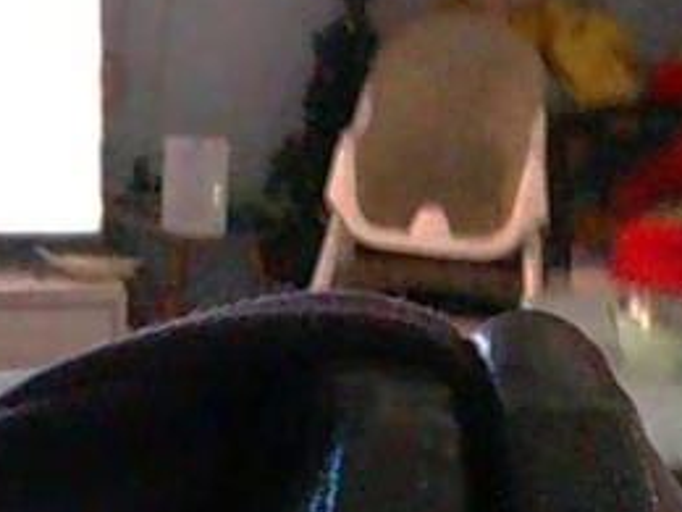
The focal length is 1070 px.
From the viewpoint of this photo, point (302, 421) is 80 mm away.
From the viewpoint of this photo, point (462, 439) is 77 mm away.
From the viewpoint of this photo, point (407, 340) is 84 mm away.
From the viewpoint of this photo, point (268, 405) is 83 mm away.
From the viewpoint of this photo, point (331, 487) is 72 mm away.
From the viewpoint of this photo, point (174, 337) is 88 mm away.
